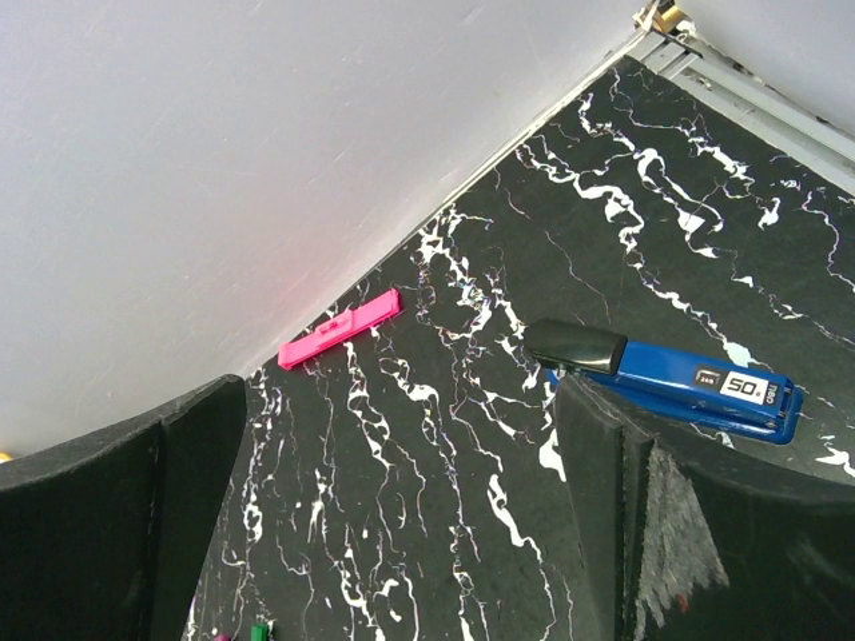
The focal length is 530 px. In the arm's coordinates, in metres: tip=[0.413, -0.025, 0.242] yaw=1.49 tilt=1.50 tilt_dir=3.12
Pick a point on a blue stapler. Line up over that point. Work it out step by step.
Blue stapler: pixel (681, 381)
Where the gripper would land: (648, 530)
Gap right in the picture: about 0.047 m
Gap up in the picture: about 0.062 m
Picture right, in the arm's axes = (cos(yaw), sin(yaw)) = (cos(1.49), sin(1.49)) = (0.081, 0.997)
Picture up, in the arm's axes = (-sin(yaw), cos(yaw)) = (-0.997, 0.081)
Move = gap right * picture right + gap up * picture up = 0.047 * (0.081, 0.997) + 0.062 * (-0.997, 0.081) = (-0.058, 0.052) m
Goal = tip + move = (0.413, -0.025) + (-0.058, 0.052) = (0.355, 0.027) m
Length of the move = sqrt((-0.058)^2 + 0.052^2) = 0.078 m
Lined up before the move (within 0.02 m)? 0.078 >= 0.02, so no
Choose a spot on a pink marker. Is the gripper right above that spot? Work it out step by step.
Pink marker: pixel (342, 327)
Where the gripper would land: (648, 530)
Gap right in the picture: about -0.248 m
Gap up in the picture: about 0.233 m
Picture right, in the arm's axes = (cos(yaw), sin(yaw)) = (cos(1.49), sin(1.49)) = (0.081, 0.997)
Picture up, in the arm's axes = (-sin(yaw), cos(yaw)) = (-0.997, 0.081)
Move = gap right * picture right + gap up * picture up = -0.248 * (0.081, 0.997) + 0.233 * (-0.997, 0.081) = (-0.252, -0.228) m
Goal = tip + move = (0.413, -0.025) + (-0.252, -0.228) = (0.161, -0.253) m
Length of the move = sqrt((-0.252)^2 + (-0.228)^2) = 0.340 m
Lined up (within 0.02 m)? 0.340 >= 0.02, so no
